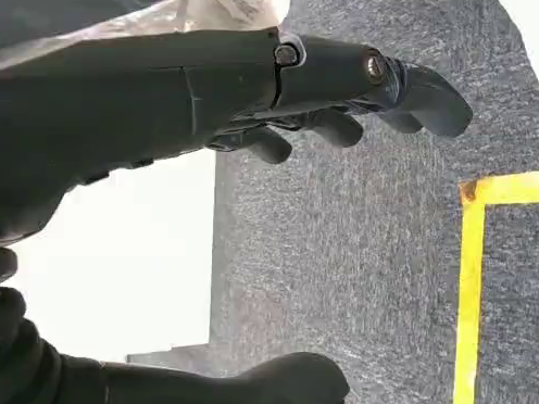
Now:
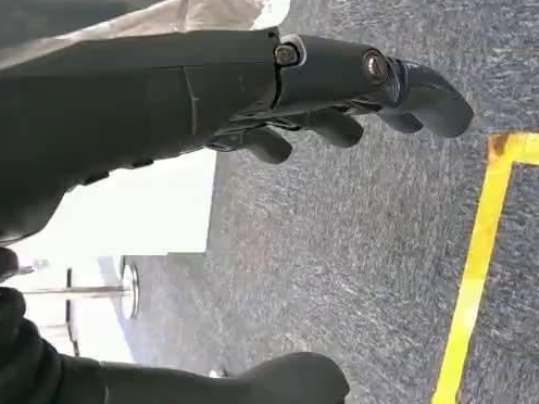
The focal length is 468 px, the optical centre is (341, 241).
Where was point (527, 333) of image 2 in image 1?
[527, 366]
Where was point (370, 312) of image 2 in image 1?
[374, 373]
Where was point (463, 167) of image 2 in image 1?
[441, 218]
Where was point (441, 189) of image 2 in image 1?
[425, 241]
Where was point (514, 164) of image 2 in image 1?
[486, 207]
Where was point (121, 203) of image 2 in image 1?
[122, 302]
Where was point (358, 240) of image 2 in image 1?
[354, 304]
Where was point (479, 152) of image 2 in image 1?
[454, 201]
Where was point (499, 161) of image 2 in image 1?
[472, 206]
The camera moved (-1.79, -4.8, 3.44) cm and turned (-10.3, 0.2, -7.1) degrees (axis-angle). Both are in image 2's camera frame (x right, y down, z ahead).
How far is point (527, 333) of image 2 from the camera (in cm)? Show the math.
In image 1: (527, 366)
Lens distortion: small
Corrected for the turn = (527, 366) rotated by (10.3, -0.2, 7.1) degrees = (508, 300)
Disparity in y = 300 - 333 = -33 px
Pixels from centre = 300 - 241 = 59 px
Depth = (focal length × move down - pixels from centre × move ahead) / disparity = (468 × (-4.8) - 59 × 3.44) / (-33) = (-2246.4 - 202.96) / (-33) = -2449.36 / (-33) = 74.2 cm
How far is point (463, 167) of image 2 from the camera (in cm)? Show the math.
In image 1: (441, 218)
Lens distortion: small
Corrected for the turn = (441, 218) rotated by (10.3, -0.2, 7.1) degrees = (449, 145)
Disparity in y = 145 - 167 = -22 px
Pixels from centre = 145 - 241 = -96 px
Depth = (focal length × move down - pixels from centre × move ahead) / disparity = (468 × (-4.8) - (-96) × 3.44) / (-22) = (-2246.4 - (-330.24)) / (-22) = -1916.16 / (-22) = 87.1 cm
